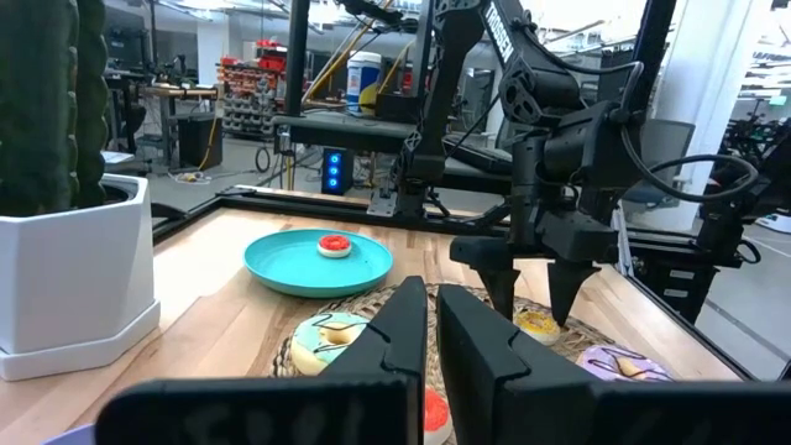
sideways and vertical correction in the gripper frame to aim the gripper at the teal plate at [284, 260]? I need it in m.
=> Left by 0.144 meters / down by 0.141 meters.
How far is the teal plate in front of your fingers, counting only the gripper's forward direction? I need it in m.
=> Around 0.327 meters.
